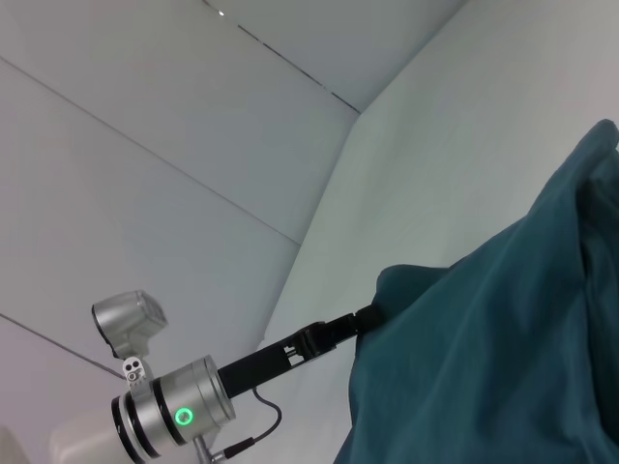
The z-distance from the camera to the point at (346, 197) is 103.8 cm.
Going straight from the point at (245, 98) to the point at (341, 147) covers 23.4 cm.
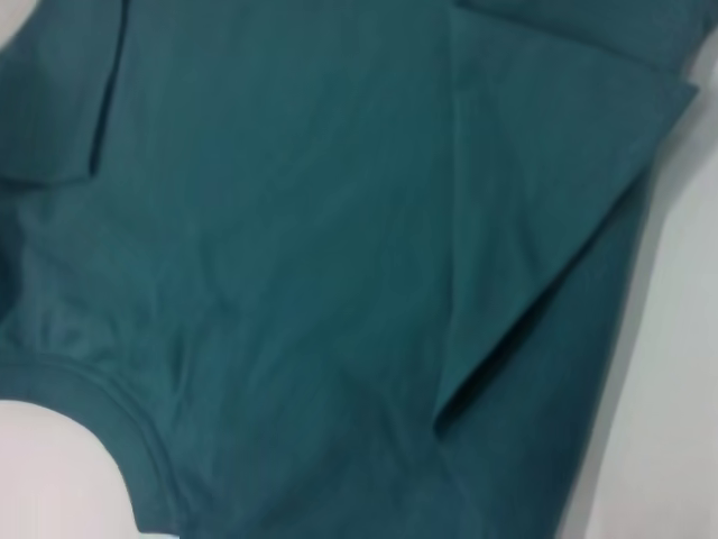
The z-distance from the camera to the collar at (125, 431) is 33.7 cm.
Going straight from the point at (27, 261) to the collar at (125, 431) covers 15.1 cm.
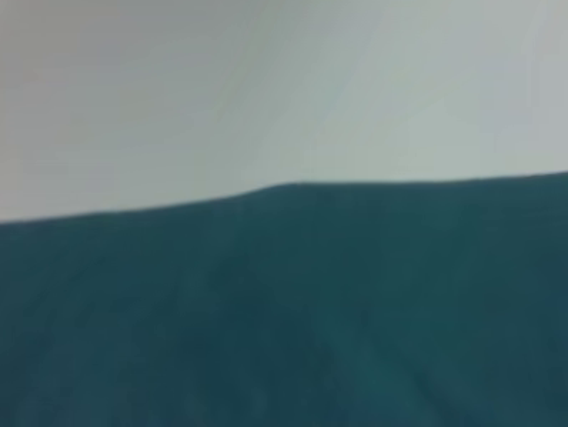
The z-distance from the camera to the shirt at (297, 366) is 39.4 cm.
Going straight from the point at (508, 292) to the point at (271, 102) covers 24.0 cm.
